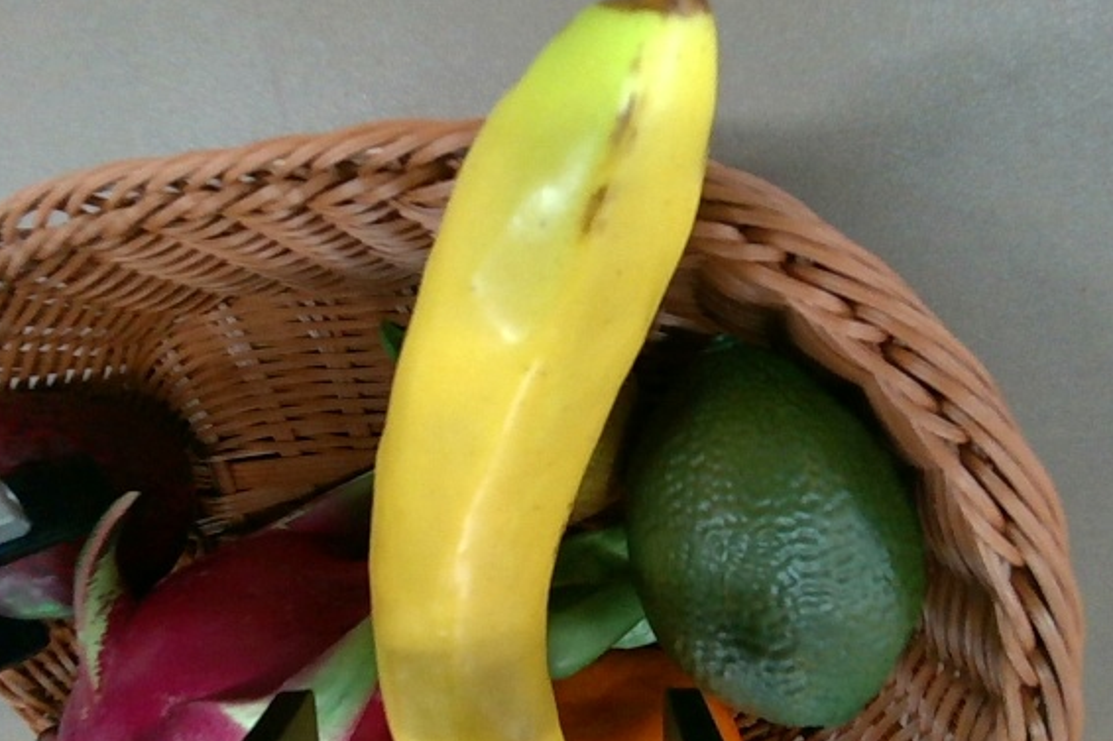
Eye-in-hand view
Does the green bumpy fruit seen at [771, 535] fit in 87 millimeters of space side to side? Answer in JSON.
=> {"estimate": true}
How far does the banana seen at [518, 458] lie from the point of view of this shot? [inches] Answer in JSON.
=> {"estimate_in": 5.3}
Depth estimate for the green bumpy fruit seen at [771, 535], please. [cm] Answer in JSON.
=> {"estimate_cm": 15.0}
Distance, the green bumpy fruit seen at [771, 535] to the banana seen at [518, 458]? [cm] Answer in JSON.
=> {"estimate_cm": 5.4}
